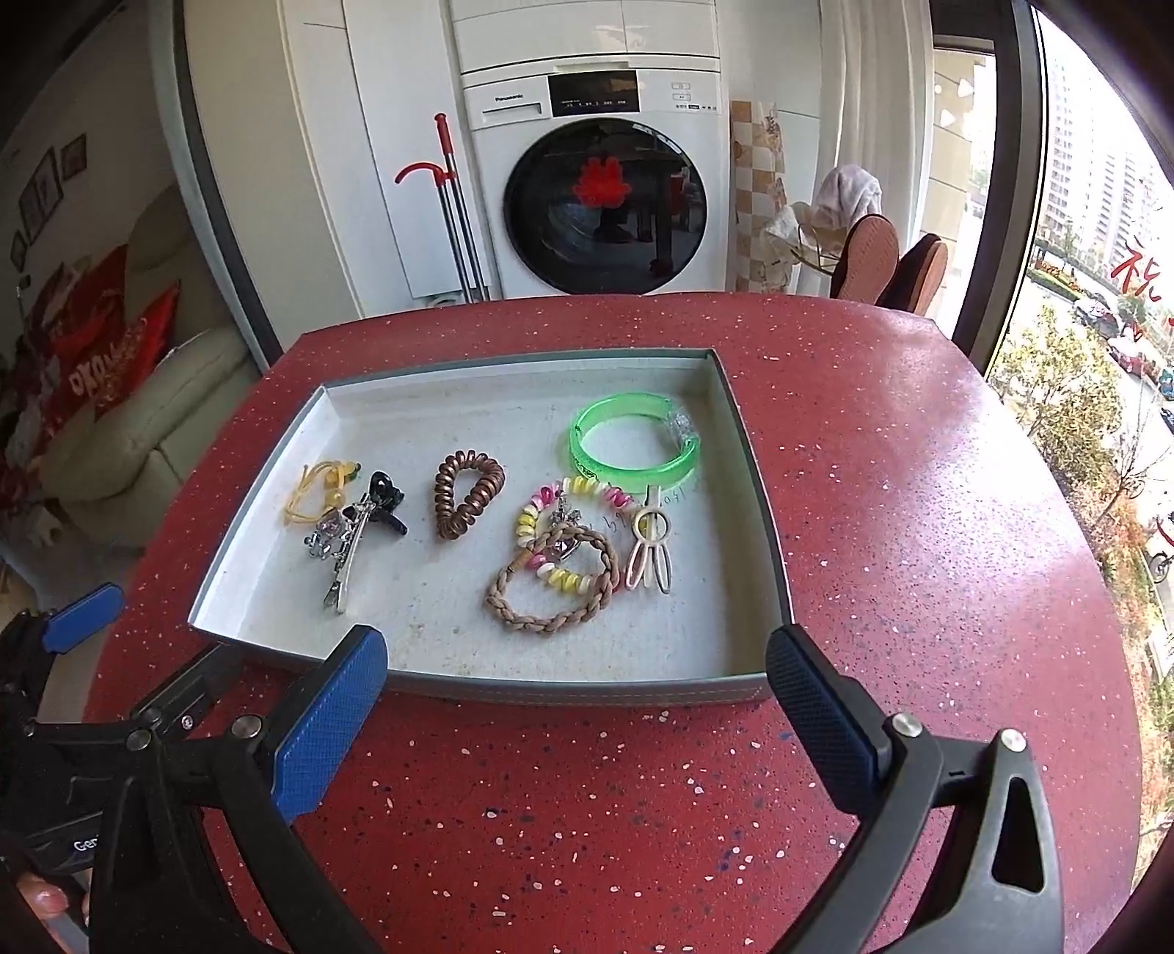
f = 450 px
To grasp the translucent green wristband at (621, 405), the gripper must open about 7.2 centimeters.
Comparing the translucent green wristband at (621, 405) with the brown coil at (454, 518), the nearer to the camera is the brown coil.
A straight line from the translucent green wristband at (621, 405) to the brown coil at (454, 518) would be 12.8 centimeters long.
